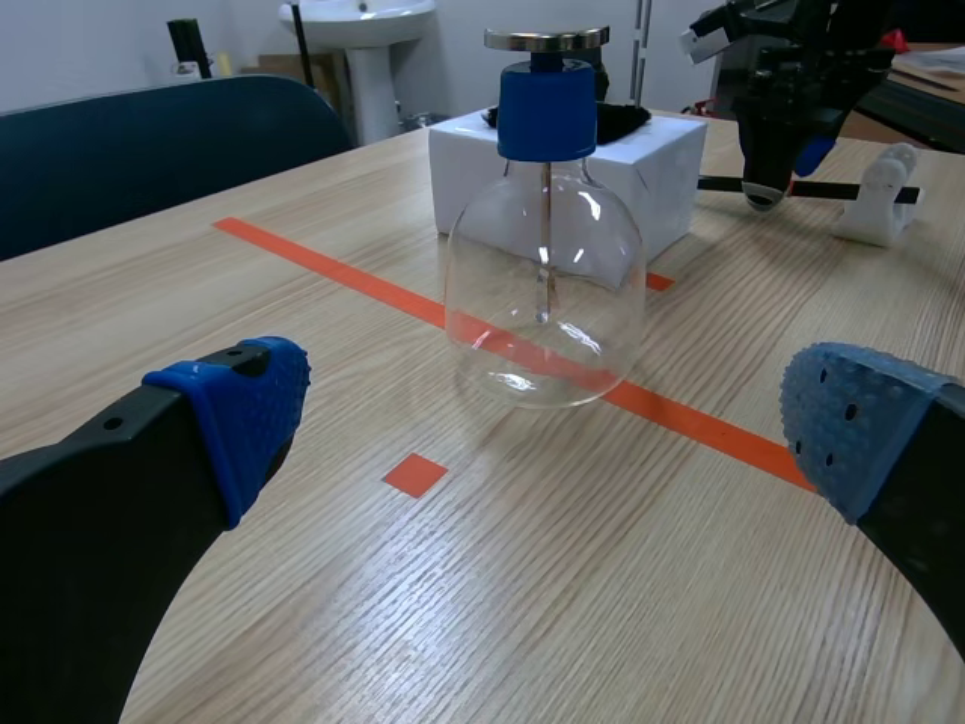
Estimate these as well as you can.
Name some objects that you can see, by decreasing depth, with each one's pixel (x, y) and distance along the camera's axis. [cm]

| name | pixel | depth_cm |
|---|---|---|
| white plastic stand | [373, 91] | 225.5 |
| cardboard box | [327, 68] | 224.3 |
| white pedestal sink | [365, 30] | 209.3 |
| white plastic stand | [183, 73] | 158.9 |
| dark blue chair | [83, 166] | 50.6 |
| white plastic stand | [875, 217] | 40.1 |
| white box | [655, 171] | 35.2 |
| orange square sticker | [415, 474] | 24.7 |
| clear glass flask | [545, 290] | 24.4 |

